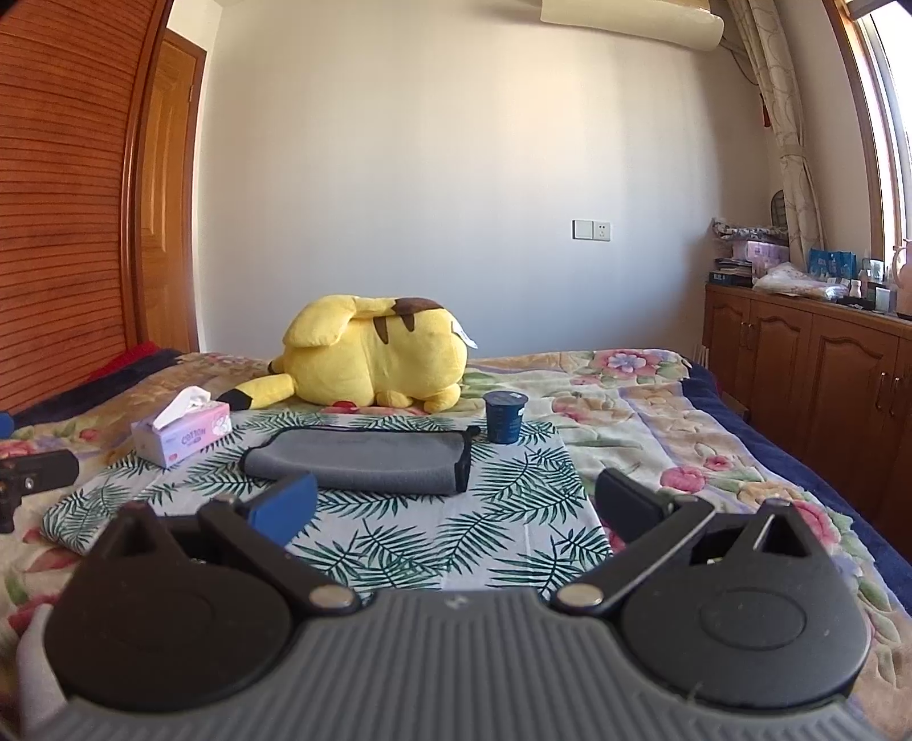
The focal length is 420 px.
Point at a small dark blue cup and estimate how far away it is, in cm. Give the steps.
Location: (501, 404)
Opposite edges: (505, 390), (505, 444)
Size in pixels = 444 - 390 = 54 px
Physical size ≈ 8.1 cm
Distance from the camera = focal length × physical size / size in pixels = 420 × 8.1 / 54 = 63.0 cm
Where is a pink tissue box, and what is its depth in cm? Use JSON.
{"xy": [166, 446], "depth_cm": 48.5}
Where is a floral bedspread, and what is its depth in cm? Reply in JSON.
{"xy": [619, 407], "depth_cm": 80.9}
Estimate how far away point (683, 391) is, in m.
0.895
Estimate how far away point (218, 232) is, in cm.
178.8
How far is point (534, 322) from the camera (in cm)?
182.0
